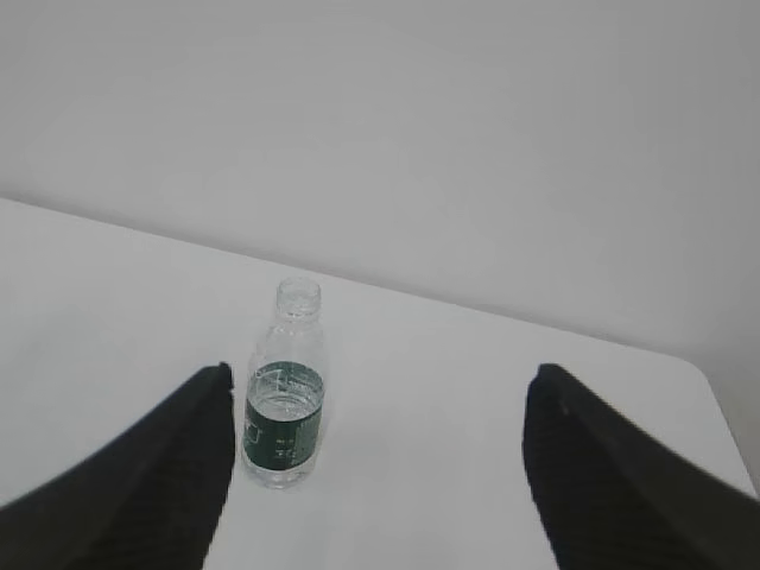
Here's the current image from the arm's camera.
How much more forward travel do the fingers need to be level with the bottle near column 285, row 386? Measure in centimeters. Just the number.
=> 23.7
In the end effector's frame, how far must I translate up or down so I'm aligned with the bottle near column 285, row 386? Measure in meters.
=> down 0.174
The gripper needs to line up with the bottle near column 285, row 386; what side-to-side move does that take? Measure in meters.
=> left 0.060
